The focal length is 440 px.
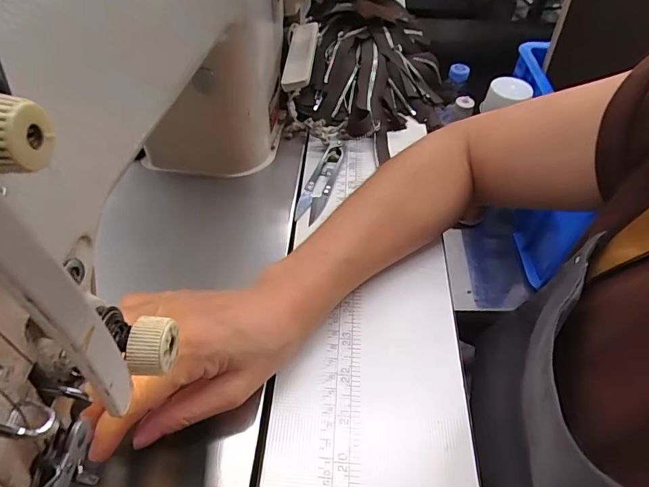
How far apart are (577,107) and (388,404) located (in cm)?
23.3

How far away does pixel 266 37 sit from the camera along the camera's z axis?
395 millimetres

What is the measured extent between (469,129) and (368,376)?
202 millimetres

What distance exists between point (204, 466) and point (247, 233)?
0.696 ft

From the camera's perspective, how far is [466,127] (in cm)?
34.7

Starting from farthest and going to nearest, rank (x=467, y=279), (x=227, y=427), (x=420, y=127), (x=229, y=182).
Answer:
(x=467, y=279) > (x=420, y=127) > (x=229, y=182) > (x=227, y=427)

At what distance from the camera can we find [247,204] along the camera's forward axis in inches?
15.28

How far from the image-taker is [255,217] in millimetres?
393

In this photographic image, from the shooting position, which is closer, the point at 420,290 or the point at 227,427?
the point at 227,427

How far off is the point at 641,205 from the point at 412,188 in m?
0.134

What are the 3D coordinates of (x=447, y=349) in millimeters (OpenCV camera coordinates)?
(85, 73, 301)

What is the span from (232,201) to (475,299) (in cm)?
40.6

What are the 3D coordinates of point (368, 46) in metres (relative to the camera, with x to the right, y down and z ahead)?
(0.051, -0.232, 0.514)

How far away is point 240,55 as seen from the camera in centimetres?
34.2

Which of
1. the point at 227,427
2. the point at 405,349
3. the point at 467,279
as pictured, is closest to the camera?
the point at 227,427

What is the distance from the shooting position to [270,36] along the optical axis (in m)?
0.400

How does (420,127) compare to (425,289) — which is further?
(420,127)

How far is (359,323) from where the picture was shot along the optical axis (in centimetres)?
30.2

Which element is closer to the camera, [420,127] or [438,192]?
[438,192]

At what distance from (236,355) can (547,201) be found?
9.57 inches

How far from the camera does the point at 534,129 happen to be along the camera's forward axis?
0.305 metres

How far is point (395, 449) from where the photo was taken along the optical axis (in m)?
0.251

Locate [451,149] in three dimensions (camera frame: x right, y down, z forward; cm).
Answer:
(9.4, -7.0, 32.3)
